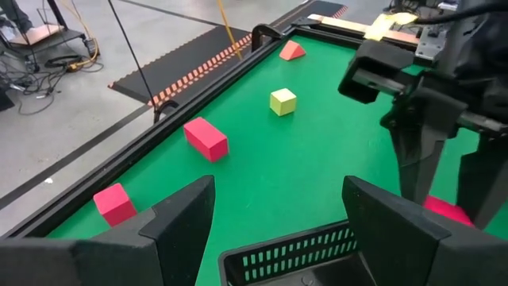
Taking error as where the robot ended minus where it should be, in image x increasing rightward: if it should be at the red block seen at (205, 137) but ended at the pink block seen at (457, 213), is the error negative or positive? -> positive
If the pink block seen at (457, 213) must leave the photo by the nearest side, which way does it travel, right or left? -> right
